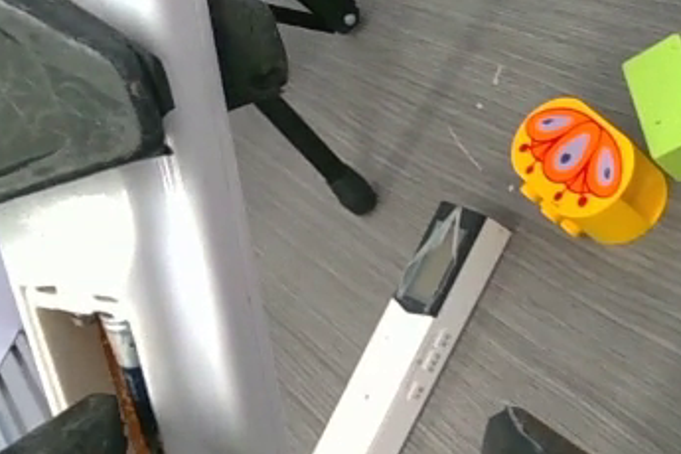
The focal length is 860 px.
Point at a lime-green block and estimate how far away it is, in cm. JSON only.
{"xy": [678, 105], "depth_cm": 32.6}
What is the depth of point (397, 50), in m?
0.490
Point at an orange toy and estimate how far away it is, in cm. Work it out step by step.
Pixel: (595, 184)
Edges: (527, 117), (643, 233)
Size in pixels = √((643 - 527)² + (233 - 117)²) = 164 px
Actual size ≈ 6.9 cm
Distance = focal length · actual size / size in pixels = 860 · 6.9 / 164 = 36.2 cm
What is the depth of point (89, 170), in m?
0.111
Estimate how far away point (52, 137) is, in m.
0.111
